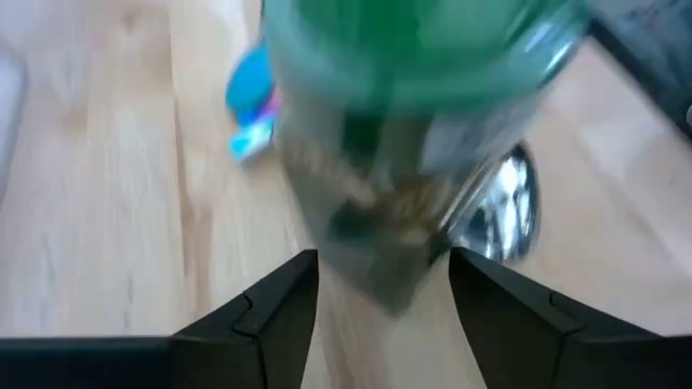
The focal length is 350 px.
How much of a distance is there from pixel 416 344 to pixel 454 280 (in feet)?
0.12

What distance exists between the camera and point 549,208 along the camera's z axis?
14.7 centimetres

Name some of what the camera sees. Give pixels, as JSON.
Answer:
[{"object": "green screw lid", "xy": [422, 54]}]

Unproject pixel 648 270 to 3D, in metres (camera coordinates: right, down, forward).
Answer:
(0.115, 0.028, 0.133)

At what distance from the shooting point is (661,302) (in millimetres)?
127

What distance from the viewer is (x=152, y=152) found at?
173 mm

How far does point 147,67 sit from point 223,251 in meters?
0.13

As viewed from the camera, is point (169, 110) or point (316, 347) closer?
point (316, 347)

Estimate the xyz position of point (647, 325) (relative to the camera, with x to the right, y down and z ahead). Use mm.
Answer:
(106, 46, 124)

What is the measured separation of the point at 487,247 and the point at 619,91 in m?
0.12

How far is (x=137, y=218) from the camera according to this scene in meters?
0.16

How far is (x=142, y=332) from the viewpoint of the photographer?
133mm

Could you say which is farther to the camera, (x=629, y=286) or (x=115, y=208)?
(x=115, y=208)

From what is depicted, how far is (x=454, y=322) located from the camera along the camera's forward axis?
12.8cm

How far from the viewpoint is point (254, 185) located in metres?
0.16

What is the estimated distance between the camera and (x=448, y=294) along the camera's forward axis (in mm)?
133

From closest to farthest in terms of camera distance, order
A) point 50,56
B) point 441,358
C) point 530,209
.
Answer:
point 441,358
point 530,209
point 50,56
